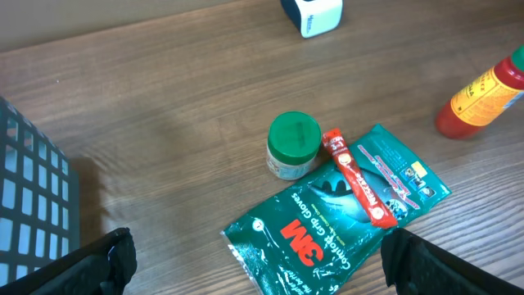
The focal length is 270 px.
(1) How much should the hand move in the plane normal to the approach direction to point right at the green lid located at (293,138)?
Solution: 38 mm to the right, 60 mm down
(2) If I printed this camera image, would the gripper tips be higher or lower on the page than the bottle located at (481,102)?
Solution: lower
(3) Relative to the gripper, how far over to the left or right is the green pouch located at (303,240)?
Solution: 51 mm to the right
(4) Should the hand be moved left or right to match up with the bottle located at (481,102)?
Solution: right
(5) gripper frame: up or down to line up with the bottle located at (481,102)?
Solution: down
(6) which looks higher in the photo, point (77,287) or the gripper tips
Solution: the gripper tips
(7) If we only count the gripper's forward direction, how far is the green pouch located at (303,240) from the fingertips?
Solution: around 178 mm
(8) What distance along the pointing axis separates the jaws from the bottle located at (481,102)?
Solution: around 270 mm
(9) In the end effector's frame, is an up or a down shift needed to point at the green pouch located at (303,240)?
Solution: down
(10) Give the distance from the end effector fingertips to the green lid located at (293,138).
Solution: around 236 mm
